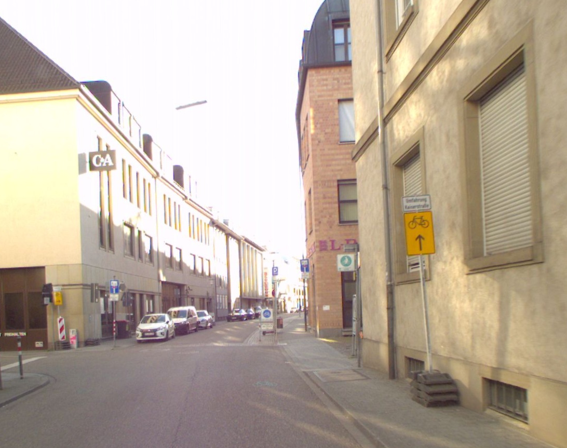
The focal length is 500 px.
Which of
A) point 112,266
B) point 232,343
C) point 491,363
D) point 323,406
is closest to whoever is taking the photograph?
point 491,363

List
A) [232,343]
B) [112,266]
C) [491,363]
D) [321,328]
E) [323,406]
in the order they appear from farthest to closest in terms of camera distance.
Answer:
1. [112,266]
2. [321,328]
3. [232,343]
4. [323,406]
5. [491,363]

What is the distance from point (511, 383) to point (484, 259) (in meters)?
1.50

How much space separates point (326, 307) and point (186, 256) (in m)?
26.1

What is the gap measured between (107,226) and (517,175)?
2447cm

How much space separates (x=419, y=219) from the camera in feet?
25.5

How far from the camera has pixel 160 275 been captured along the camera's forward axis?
38523 millimetres

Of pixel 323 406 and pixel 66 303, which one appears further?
pixel 66 303

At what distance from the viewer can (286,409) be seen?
24.2 feet

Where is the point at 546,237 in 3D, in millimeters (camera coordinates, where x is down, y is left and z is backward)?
(175, -2515, -5387)

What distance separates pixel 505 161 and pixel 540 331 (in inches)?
83.0

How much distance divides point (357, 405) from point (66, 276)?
64.5ft

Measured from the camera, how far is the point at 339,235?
959 inches

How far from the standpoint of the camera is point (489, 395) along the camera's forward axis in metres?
6.47

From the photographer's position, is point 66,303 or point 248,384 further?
point 66,303

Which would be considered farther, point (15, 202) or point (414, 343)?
point (15, 202)

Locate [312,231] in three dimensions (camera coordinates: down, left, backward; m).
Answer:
(0.44, -1.23, -25.52)

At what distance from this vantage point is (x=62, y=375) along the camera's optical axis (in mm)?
12271

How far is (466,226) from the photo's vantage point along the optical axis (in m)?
7.04

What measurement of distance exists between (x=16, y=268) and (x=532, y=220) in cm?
2377

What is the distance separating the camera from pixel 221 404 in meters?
7.73

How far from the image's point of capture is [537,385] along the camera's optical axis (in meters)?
5.37

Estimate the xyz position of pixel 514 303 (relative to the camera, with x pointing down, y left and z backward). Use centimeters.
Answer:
(90, -250, -591)
